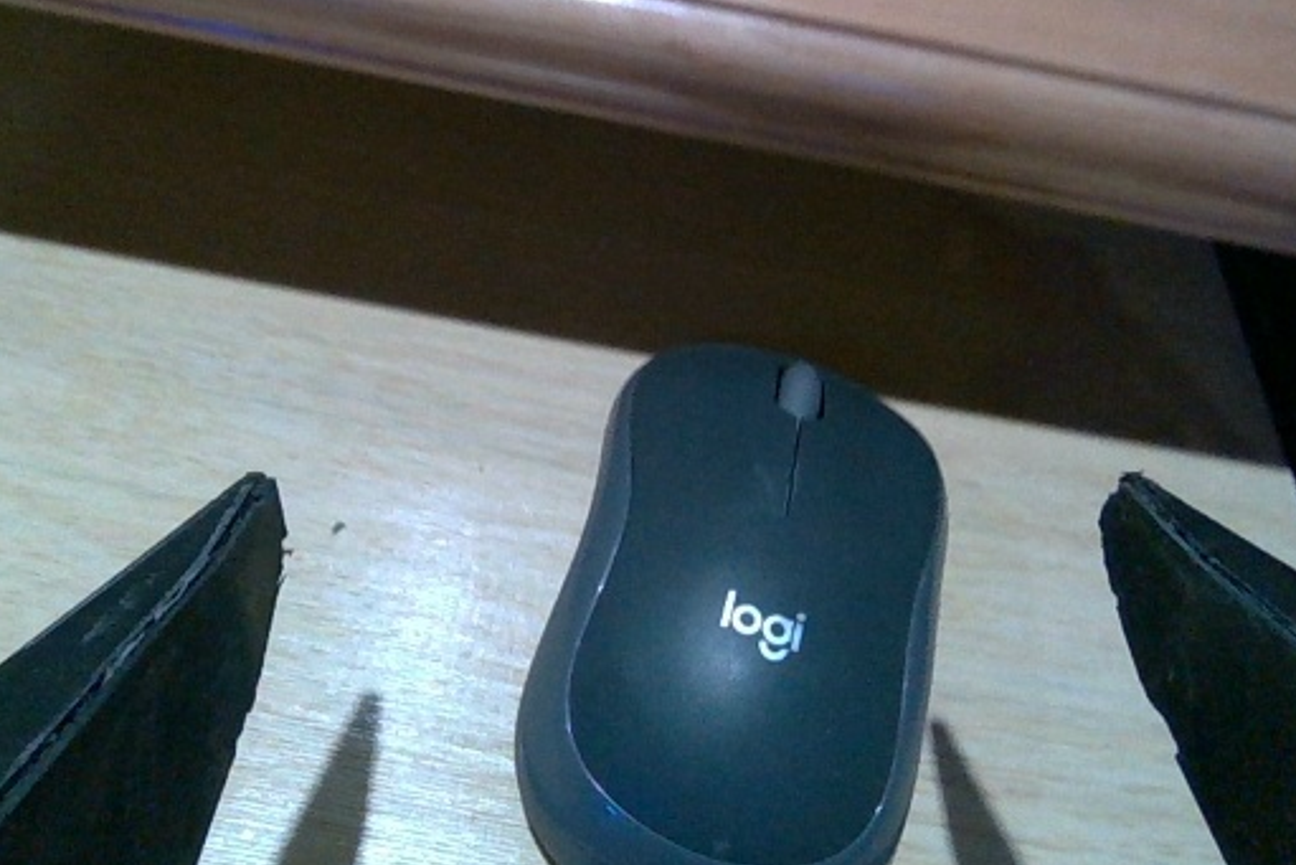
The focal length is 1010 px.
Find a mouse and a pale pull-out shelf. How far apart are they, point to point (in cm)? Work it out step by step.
Mouse: pixel (741, 643), depth ≈ 13.5 cm
Pale pull-out shelf: pixel (21, 404), depth ≈ 17.0 cm
Gap in the image plane ≈ 12.0 cm
Depth gap = 17.0 - 13.5 = 3.5 cm
Total distance = √(gap in the image plane² + depth gap²) = √(12.0² + 3.5²) = 12.5 cm
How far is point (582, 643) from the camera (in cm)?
13.7
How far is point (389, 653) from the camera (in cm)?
15.3
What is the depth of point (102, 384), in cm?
17.5
